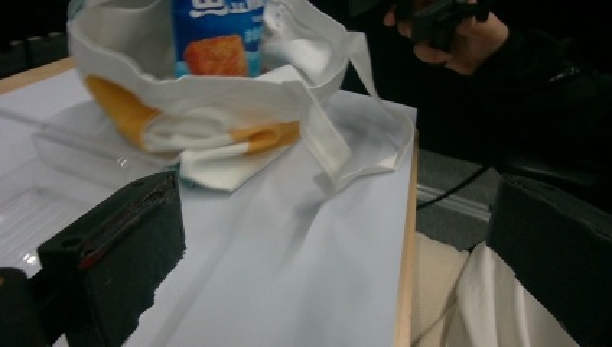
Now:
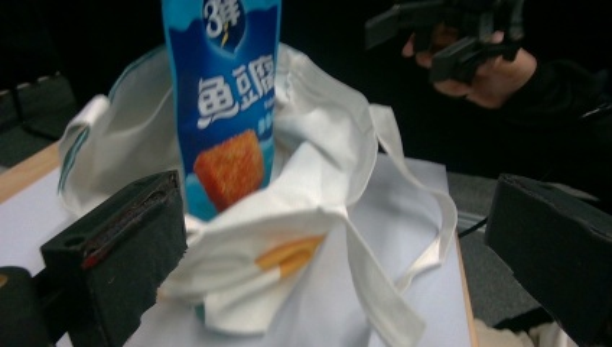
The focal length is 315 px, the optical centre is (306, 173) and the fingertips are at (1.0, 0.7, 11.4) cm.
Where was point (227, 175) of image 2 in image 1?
[213, 71]
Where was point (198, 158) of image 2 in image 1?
[188, 46]
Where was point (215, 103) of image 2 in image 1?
[207, 1]
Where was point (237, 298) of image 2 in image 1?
[208, 157]
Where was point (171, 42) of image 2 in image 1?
out of view
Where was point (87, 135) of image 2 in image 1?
out of view
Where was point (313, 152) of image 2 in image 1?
[294, 72]
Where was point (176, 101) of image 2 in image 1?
out of view
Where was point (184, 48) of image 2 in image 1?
out of view
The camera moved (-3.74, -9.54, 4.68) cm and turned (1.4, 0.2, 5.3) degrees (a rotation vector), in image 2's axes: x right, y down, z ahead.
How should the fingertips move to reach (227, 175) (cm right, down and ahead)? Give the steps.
Match in image 1: (213, 71)
Lens distortion: small
Without the rotation = (213, 71) rotated by (-1.4, -0.2, -5.3) degrees = (204, 88)
Shift in y = 88 - 175 = -87 px
Pixels from centre = 88 - 173 = -85 px
Depth = (focal length × move down - pixels from centre × move ahead) / shift = (315 × (-9.54) - (-85) × 4.68) / (-87) = (-3005.1 - (-397.8)) / (-87) = -2607.3 / (-87) = 30.0 cm
Right of the camera = (x - centre x) × depth / focal length = (227 - 306) × 30.0 / 315 = -7.5 cm
Down from the camera = (y - centre y) × depth / focal length = (175 - 173) × 30.0 / 315 = 0.2 cm
Offset = (right, down, depth) - fingertips = (-7.5, 0.2, 30.0) - (1.0, 0.7, 11.4) = (-8.5, -0.5, 18.6) cm
Would closing now pinch that exact spot? no
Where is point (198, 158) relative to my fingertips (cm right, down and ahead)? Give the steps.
Match in image 1: (188, 46)
Lens distortion: small
Without the rotation = (188, 46) rotated by (-1.4, -0.2, -5.3) degrees = (177, 66)
Shift in y = 66 - 158 = -92 px
Pixels from centre = 66 - 173 = -107 px
Depth = (focal length × move down - pixels from centre × move ahead) / shift = (315 × (-9.54) - (-107) × 4.68) / (-92) = (-3005.1 - (-500.76)) / (-92) = -2504.34 / (-92) = 27.2 cm
Right of the camera = (x - centre x) × depth / focal length = (198 - 306) × 27.2 / 315 = -9.3 cm
Down from the camera = (y - centre y) × depth / focal length = (158 - 173) × 27.2 / 315 = -1.3 cm
Offset = (right, down, depth) - fingertips = (-9.3, -1.3, 27.2) - (1.0, 0.7, 11.4) = (-10.3, -2.0, 15.8) cm
Would closing now pinch that exact spot? no
